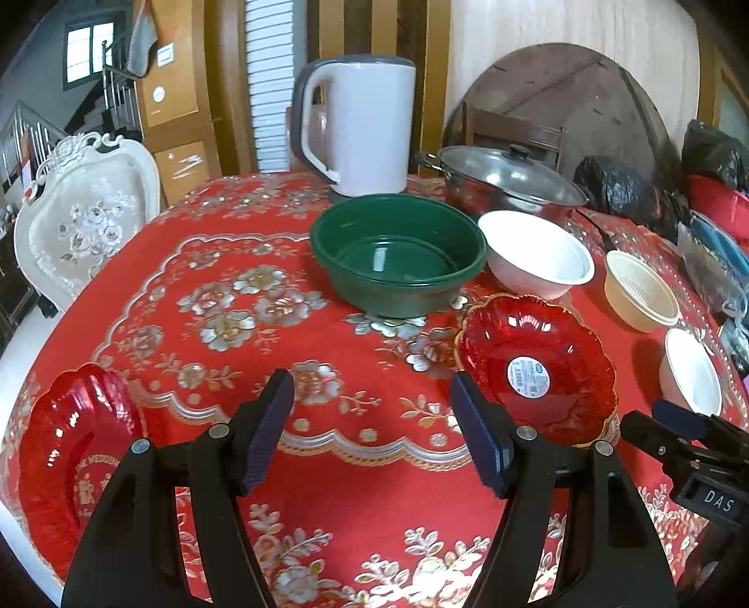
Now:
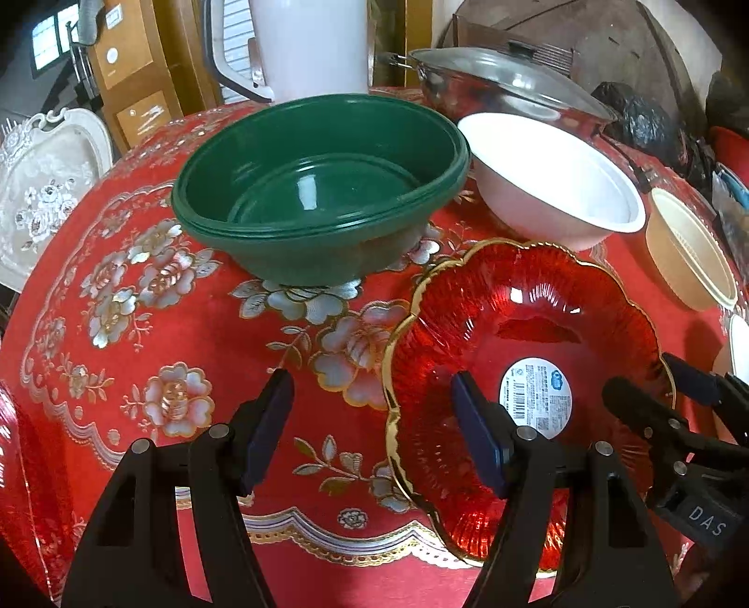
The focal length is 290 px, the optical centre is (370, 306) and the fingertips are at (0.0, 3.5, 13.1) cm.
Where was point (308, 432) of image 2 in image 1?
[408, 394]
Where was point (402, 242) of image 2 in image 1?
[448, 297]
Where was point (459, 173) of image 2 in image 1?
[483, 259]
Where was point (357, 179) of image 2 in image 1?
[415, 255]
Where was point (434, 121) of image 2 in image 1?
[466, 223]
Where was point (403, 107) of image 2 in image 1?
[447, 210]
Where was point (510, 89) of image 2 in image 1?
[509, 192]
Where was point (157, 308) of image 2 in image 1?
[281, 327]
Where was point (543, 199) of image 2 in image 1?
[527, 271]
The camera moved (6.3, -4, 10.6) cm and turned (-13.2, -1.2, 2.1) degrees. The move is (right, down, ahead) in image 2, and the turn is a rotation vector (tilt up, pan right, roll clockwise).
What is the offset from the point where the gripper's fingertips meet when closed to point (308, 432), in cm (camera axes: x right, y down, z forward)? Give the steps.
In image 1: (408, 394)
Lens distortion: small
With the camera's turn undone = (408, 394) rotated by (13.2, 1.2, -2.1) degrees = (414, 323)
Shift in y = 323 - 432 = -109 px
Pixels from centre = 323 - 306 = 17 px
Depth = (focal length * move down - pixels from centre * move ahead) / shift = (290 * (-4) - 17 * 10.6) / (-109) = (-1160 - 180.2) / (-109) = -1340.2 / (-109) = 12.3 cm
Right of the camera: about -2.9 cm
Down from the camera: about 5.8 cm
Offset = (right, down, depth) - fingertips = (-2.9, 5.8, 12.3) - (0.0, 3.5, 13.1) = (-2.9, 2.3, -0.8) cm
Would the fingertips close on that exact spot? no
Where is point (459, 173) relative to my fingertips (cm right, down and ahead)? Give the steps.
In image 1: (483, 259)
Lens distortion: too large to triangulate
Depth by eye: about 11.7 cm
Right of the camera: about 4.0 cm
Down from the camera: about -6.0 cm
Offset = (right, down, depth) - fingertips = (4.0, -6.0, 11.7) - (0.0, 3.5, 13.1) = (4.0, -9.5, -1.4) cm
Would the fingertips close on that exact spot? no
